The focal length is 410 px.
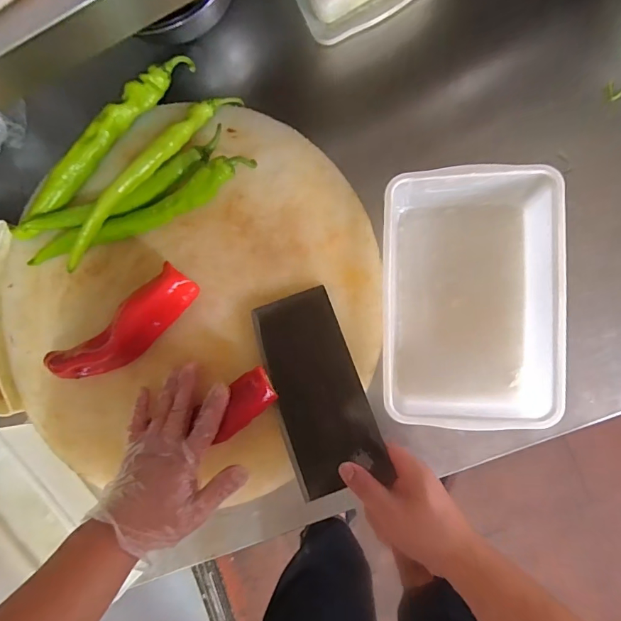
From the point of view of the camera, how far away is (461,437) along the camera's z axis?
487 millimetres

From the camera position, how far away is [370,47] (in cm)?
54.8

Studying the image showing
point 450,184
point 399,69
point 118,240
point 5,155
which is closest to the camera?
point 450,184

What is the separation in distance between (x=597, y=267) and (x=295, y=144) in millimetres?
373

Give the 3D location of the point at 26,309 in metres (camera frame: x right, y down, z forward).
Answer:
(-0.356, 0.000, 0.524)

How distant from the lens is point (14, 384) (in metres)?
0.514

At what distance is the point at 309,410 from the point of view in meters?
0.439

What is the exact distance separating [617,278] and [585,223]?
7.3cm

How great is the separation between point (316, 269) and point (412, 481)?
0.241 m

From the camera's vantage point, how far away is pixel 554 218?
0.412 m

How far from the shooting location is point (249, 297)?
0.477 metres

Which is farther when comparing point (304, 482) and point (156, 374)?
point (156, 374)

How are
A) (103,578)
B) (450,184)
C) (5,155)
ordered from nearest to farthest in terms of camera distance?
(103,578) < (450,184) < (5,155)

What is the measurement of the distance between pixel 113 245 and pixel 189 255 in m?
0.099

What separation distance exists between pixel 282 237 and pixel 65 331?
294mm

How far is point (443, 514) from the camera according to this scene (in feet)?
1.196

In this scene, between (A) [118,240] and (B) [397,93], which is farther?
(B) [397,93]

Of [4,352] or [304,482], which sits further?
[4,352]

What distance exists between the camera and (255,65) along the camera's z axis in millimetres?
651

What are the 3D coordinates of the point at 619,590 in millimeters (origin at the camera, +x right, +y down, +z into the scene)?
(888, 803, 1129)

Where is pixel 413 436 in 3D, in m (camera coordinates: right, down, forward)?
(0.125, 0.155, 0.494)

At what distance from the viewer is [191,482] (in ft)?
1.344

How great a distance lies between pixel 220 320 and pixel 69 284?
0.203 metres
